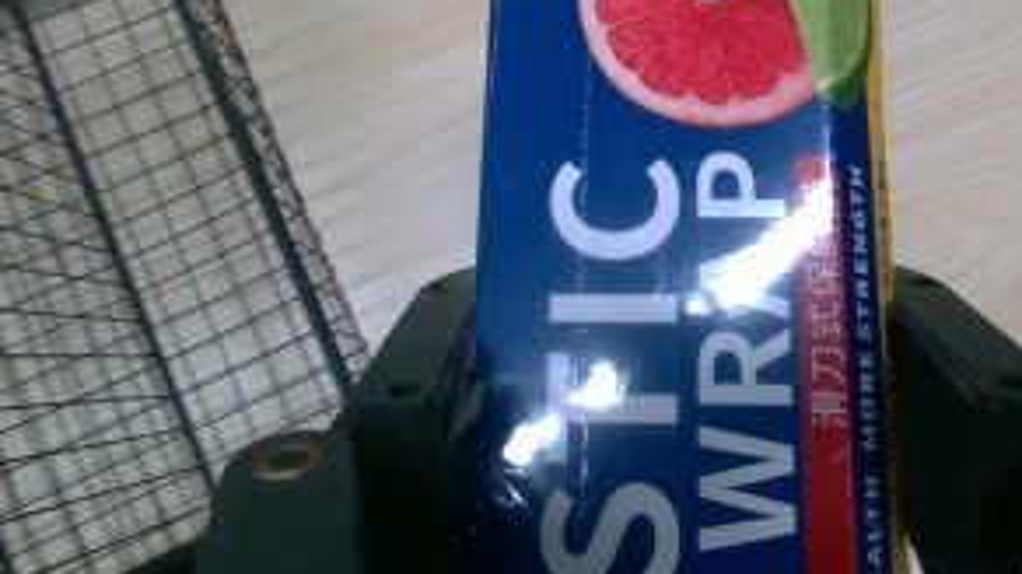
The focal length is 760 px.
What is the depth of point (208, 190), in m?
0.297
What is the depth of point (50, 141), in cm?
29.4
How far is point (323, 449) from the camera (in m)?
0.069
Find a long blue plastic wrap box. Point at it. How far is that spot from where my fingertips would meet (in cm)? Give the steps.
Where the fingertips would meet: at (667, 323), depth ≈ 11.4 cm
Long blue plastic wrap box: at (680, 292), depth ≈ 8.4 cm
Ahead = object depth - fingertip depth = 8.4 - 11.4 = -3.0 cm
Right of the fingertips ≈ -0.1 cm
Down from the fingertips ≈ -0.5 cm
Straight-line distance = √(ahead² + right² + down²) = √((-3.0)² + (-0.1)² + (-0.5)²) = 3.0 cm
